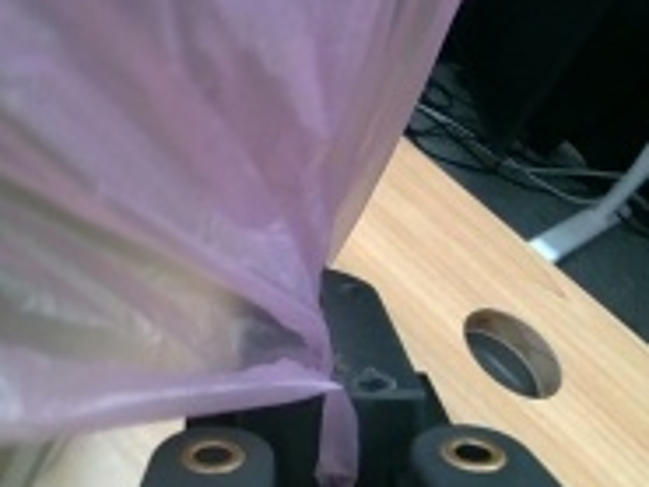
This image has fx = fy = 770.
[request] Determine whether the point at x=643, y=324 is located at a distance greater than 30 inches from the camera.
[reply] Yes.
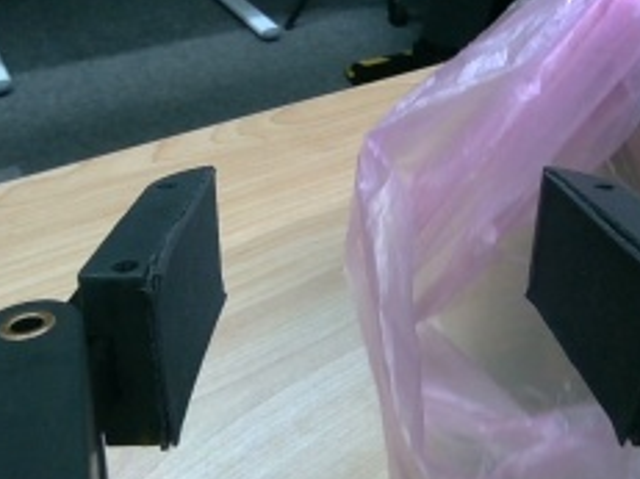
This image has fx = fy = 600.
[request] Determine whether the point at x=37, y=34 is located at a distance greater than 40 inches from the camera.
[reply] Yes.
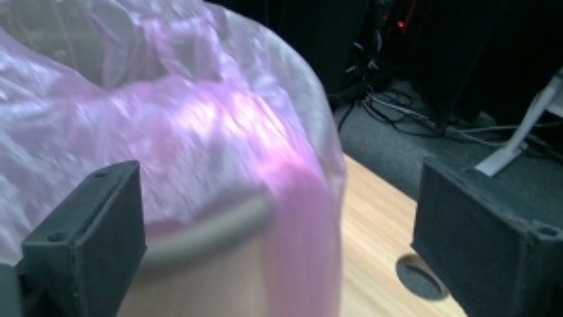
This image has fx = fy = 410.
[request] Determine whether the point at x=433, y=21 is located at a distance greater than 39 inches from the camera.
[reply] Yes.
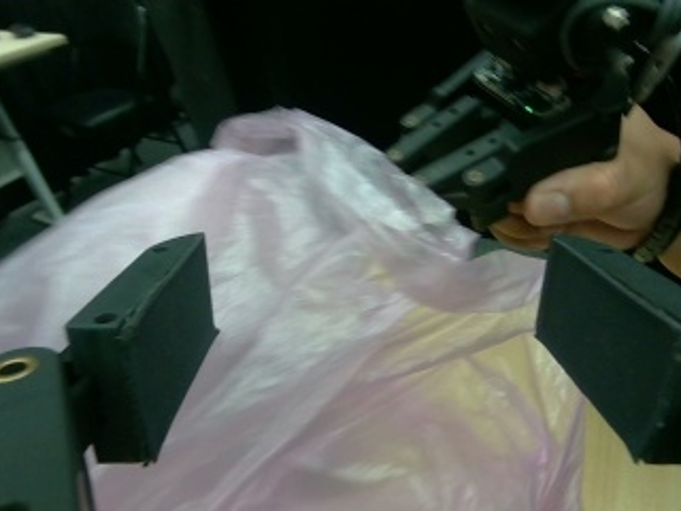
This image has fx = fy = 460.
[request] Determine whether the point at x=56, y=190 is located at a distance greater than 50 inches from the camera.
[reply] Yes.
